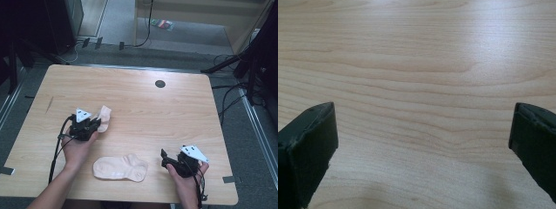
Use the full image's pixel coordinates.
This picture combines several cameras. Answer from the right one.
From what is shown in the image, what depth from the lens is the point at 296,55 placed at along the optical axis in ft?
0.651

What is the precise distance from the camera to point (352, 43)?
201 millimetres

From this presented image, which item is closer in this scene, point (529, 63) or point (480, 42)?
point (529, 63)

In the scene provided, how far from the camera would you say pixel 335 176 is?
4.76 inches

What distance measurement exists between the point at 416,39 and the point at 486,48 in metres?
0.063

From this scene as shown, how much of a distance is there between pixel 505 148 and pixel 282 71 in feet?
0.634

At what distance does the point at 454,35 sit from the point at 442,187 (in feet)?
0.444

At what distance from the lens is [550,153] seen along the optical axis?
0.072 metres

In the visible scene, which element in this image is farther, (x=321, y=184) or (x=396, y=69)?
(x=396, y=69)

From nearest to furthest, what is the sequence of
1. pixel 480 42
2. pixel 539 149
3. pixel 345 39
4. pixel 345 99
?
pixel 539 149, pixel 345 99, pixel 480 42, pixel 345 39

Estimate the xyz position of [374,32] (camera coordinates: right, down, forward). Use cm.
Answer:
(-4.3, -7.4, 21.0)

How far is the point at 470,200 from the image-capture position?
0.353 ft

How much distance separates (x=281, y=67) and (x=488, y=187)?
0.198 meters

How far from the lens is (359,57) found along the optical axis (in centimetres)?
18.7

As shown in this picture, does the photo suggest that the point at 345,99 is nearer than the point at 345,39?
Yes

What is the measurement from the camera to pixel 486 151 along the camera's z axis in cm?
12.3

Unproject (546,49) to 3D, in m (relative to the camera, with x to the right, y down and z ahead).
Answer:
(0.104, -0.044, 0.171)

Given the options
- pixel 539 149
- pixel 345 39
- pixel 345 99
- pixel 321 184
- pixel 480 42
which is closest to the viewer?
pixel 539 149

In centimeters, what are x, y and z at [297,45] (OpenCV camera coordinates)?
(-12.4, -6.1, 20.9)

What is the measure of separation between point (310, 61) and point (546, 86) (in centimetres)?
19.7

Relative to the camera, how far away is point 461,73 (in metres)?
0.163

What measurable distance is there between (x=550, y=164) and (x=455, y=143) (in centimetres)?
5.9

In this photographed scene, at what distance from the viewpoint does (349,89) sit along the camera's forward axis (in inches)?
6.44
